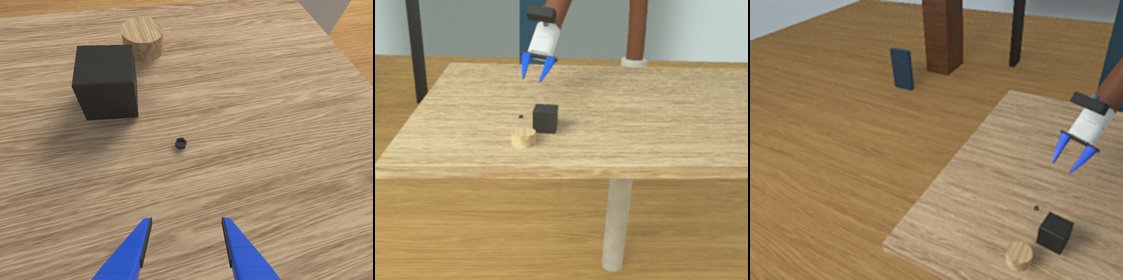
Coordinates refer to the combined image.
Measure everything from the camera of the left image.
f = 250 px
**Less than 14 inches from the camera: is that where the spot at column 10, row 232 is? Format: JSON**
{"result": true}

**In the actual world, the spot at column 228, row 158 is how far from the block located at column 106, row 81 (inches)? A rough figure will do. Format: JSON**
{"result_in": 5}

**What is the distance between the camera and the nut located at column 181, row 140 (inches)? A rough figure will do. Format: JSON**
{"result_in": 9}

